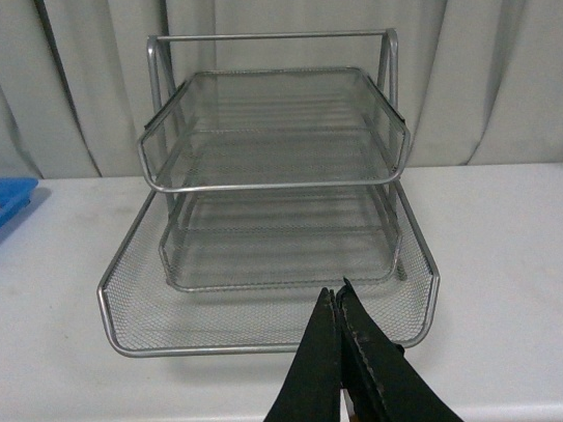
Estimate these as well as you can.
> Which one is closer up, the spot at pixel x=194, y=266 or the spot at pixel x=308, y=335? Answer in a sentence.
Of the spot at pixel x=194, y=266 and the spot at pixel x=308, y=335, the camera is closer to the spot at pixel x=308, y=335.
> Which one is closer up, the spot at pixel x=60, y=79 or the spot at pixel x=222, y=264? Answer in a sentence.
Of the spot at pixel x=60, y=79 and the spot at pixel x=222, y=264, the camera is closer to the spot at pixel x=222, y=264.
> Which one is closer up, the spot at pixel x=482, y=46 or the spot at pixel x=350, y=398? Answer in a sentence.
Of the spot at pixel x=482, y=46 and the spot at pixel x=350, y=398, the camera is closer to the spot at pixel x=350, y=398.
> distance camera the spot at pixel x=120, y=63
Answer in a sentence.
From where the picture was taken, the spot at pixel x=120, y=63 is about 61.1 cm away.
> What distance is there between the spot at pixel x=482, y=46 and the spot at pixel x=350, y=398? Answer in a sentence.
The real-world distance between the spot at pixel x=482, y=46 and the spot at pixel x=350, y=398 is approximately 67.6 cm.
